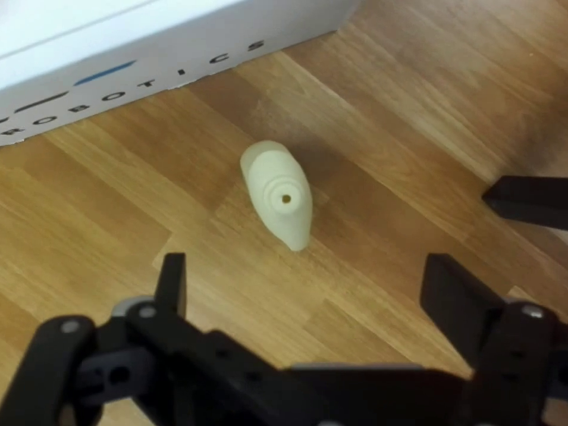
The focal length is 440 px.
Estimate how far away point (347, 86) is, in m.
0.268
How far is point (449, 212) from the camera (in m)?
0.274
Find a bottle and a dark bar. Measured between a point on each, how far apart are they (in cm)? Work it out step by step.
Bottle: pixel (275, 184), depth ≈ 19.6 cm
Dark bar: pixel (551, 205), depth ≈ 21.2 cm
Difference in the image plane ≈ 13.7 cm
Depth difference = 21.2 - 19.6 = 1.6 cm
Distance = sqrt(difference in the image plane^2 + depth difference^2) = sqrt(13.7^2 + 1.6^2) = 13.8 cm
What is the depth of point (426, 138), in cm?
26.9
